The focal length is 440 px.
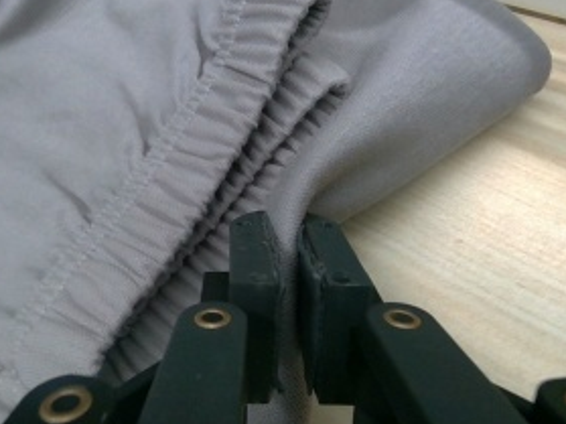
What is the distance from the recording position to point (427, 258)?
0.13m

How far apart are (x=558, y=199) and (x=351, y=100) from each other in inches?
2.74

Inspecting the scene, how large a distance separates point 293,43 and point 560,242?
89 millimetres

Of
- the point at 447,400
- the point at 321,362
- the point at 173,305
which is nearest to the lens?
the point at 447,400

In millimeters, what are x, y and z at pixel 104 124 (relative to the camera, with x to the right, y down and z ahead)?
(-51, -25, 122)

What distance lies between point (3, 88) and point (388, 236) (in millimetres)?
140

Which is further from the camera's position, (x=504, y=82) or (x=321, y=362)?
(x=504, y=82)

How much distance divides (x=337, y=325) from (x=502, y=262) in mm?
72

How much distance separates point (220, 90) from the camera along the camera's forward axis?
0.349 ft

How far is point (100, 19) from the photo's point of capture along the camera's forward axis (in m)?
0.15

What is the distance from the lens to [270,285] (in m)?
0.07

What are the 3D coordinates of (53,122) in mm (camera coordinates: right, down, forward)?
(-71, -28, 131)

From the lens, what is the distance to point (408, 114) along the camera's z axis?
0.333 feet

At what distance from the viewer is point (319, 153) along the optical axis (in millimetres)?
100

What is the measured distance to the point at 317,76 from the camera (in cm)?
11.7

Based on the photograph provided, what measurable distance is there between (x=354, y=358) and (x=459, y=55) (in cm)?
7.3

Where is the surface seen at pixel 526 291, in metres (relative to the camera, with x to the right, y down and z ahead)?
(0.063, 0.021, 0.121)

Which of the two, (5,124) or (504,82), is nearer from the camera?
(504,82)

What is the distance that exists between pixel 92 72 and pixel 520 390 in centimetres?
15.0

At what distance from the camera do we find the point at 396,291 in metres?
0.12

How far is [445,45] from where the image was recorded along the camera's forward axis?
0.11 m

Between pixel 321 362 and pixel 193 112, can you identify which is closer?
pixel 321 362

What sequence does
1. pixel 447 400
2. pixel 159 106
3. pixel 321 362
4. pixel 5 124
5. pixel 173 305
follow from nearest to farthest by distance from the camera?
pixel 447 400 → pixel 321 362 → pixel 173 305 → pixel 159 106 → pixel 5 124
